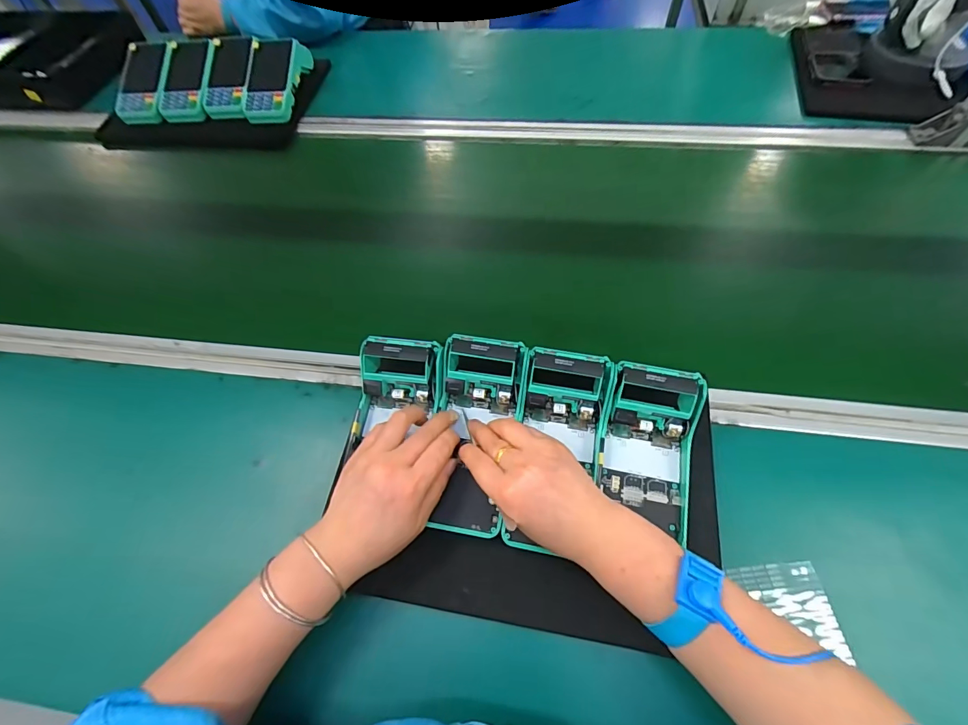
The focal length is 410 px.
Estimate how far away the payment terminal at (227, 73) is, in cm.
71.0
